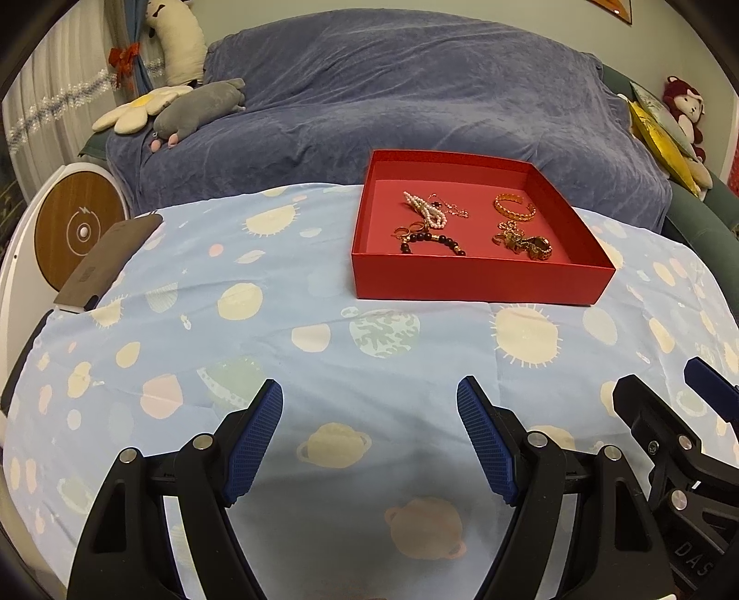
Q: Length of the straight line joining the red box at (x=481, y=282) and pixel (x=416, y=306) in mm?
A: 57
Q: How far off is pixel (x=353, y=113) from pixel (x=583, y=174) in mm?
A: 743
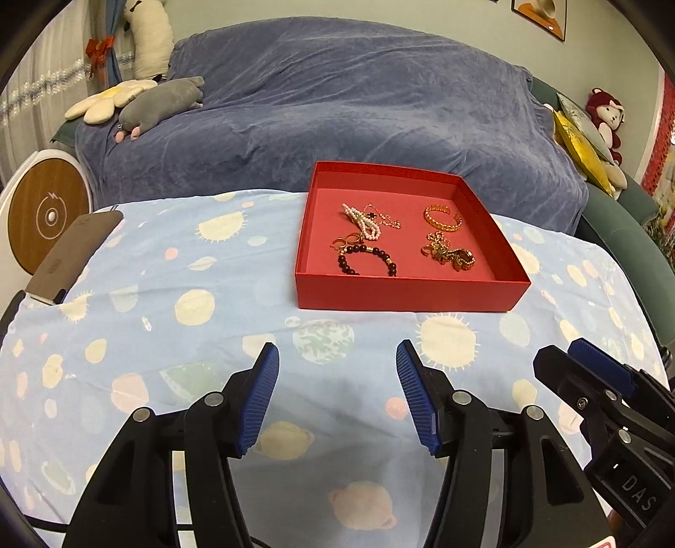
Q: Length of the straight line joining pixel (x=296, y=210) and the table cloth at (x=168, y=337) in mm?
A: 237
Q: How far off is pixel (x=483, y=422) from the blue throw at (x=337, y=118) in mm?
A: 874
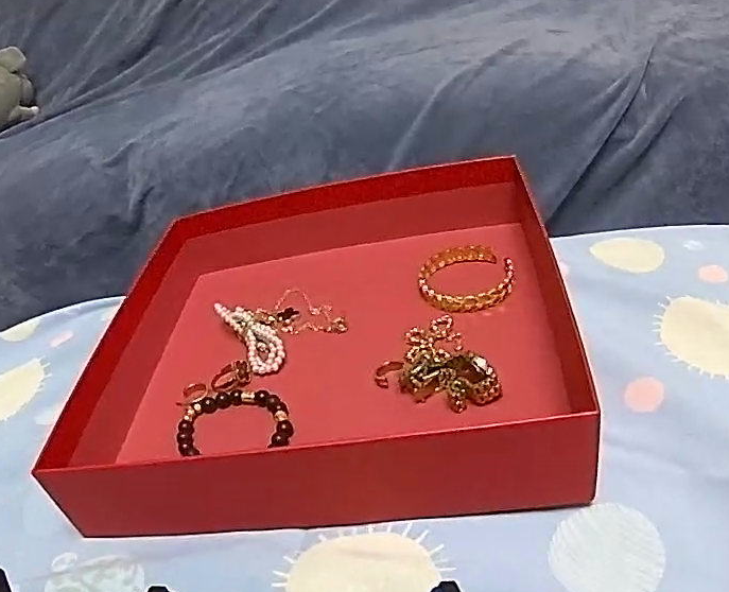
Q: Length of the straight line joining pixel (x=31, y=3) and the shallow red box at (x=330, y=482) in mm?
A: 1542
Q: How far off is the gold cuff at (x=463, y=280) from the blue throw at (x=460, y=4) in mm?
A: 812
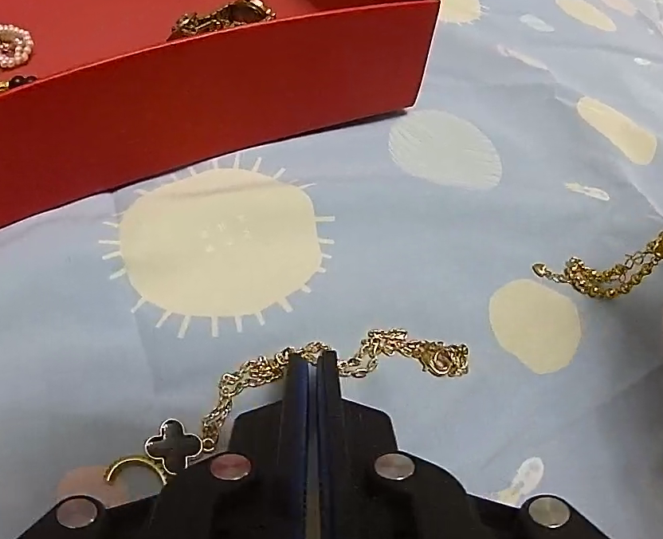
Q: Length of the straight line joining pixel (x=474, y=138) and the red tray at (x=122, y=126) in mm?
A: 137
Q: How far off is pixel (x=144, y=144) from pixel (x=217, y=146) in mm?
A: 26
